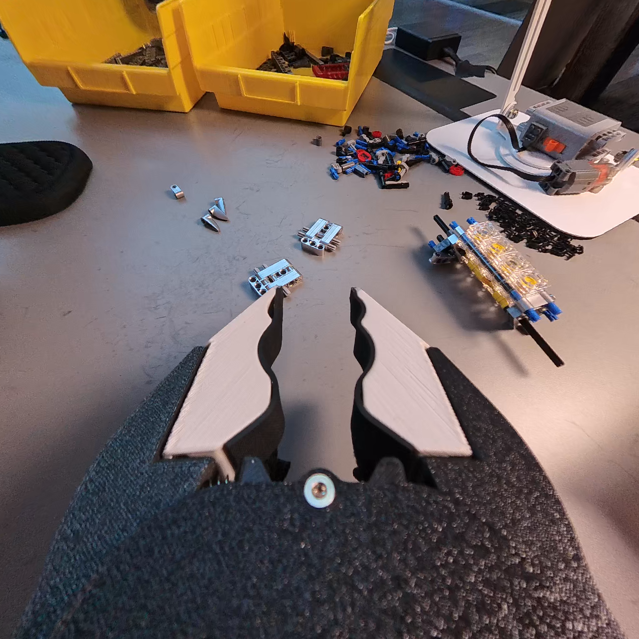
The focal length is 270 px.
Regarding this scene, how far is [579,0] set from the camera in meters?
1.467

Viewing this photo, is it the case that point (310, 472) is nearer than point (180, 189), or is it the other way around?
point (310, 472)

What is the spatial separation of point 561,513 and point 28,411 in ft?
0.864

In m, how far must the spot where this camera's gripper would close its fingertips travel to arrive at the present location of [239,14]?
0.499

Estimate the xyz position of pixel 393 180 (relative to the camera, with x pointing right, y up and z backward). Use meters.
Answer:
(0.082, 0.153, -0.296)

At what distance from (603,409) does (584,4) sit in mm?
2576

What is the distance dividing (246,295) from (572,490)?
24.2 centimetres

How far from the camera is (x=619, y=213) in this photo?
263 millimetres

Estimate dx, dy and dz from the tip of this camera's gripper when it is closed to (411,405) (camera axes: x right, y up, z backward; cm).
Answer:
(2.5, -3.8, 7.9)

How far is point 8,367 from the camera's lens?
187mm

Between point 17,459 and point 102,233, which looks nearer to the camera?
point 17,459

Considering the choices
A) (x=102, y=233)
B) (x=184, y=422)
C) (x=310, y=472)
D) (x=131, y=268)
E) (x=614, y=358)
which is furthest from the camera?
(x=102, y=233)

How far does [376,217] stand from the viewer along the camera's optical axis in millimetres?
268

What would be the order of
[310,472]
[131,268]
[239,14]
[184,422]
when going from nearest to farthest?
[184,422]
[310,472]
[131,268]
[239,14]

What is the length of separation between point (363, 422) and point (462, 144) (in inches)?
15.41

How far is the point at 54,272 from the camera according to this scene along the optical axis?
232 mm

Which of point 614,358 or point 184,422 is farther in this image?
point 614,358

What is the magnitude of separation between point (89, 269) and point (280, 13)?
0.563 metres

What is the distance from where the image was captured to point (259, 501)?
5.0 cm

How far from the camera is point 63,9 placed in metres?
0.380

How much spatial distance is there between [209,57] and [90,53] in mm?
239

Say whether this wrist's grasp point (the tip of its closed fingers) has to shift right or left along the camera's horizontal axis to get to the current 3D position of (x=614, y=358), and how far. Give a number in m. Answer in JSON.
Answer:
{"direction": "right", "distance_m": 0.208}

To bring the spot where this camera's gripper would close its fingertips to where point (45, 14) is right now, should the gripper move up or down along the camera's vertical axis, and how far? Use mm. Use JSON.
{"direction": "up", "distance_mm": 395}

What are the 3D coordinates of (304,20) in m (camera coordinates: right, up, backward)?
(-0.027, 0.531, -0.477)

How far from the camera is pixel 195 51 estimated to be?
33.4 centimetres

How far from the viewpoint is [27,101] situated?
0.403 metres

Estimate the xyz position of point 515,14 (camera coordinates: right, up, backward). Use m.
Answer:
(2.207, 3.431, -3.015)
